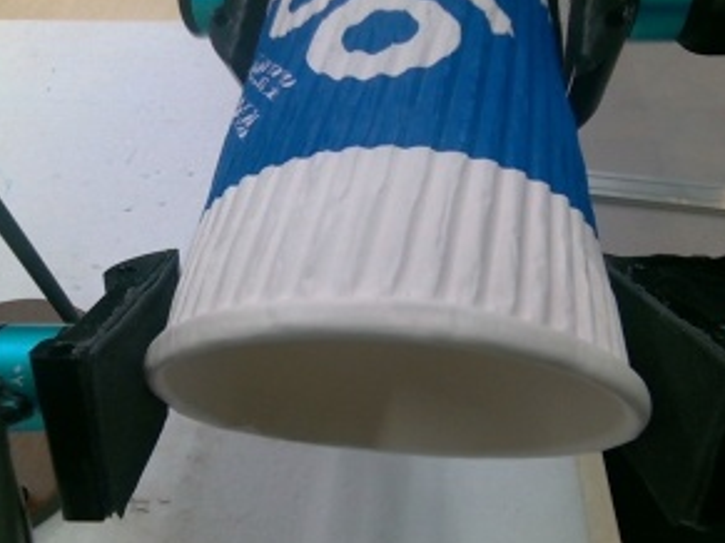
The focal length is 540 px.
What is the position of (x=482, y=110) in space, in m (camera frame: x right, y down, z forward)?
(0.015, -0.021, 0.071)

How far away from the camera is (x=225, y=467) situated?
20.6 cm

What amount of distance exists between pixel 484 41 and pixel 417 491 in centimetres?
16.9

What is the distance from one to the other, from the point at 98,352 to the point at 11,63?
44.4cm

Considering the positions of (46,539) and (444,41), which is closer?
(444,41)

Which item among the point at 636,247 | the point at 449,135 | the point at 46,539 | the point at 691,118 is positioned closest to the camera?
the point at 449,135

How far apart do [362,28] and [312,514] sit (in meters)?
0.17

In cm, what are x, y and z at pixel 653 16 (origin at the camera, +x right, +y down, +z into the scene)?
(5.9, -5.2, 11.3)

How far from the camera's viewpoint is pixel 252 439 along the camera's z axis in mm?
213

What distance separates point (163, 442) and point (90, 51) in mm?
340

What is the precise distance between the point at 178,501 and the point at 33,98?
31.7cm

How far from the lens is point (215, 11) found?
109 millimetres

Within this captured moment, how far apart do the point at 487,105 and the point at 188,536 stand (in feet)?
0.60

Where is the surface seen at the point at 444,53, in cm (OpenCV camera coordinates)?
(1.1, -2.9, 7.4)

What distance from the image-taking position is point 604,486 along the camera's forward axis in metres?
0.20

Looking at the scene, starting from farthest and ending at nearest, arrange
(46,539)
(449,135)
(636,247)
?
1. (636,247)
2. (46,539)
3. (449,135)

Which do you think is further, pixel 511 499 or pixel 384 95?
pixel 511 499

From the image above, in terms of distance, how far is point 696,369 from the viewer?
0.07 metres

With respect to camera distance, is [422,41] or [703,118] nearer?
[422,41]

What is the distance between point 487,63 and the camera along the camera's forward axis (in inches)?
2.93

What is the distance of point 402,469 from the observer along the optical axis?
206mm

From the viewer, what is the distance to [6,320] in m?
0.23

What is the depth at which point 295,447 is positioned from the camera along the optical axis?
211 millimetres
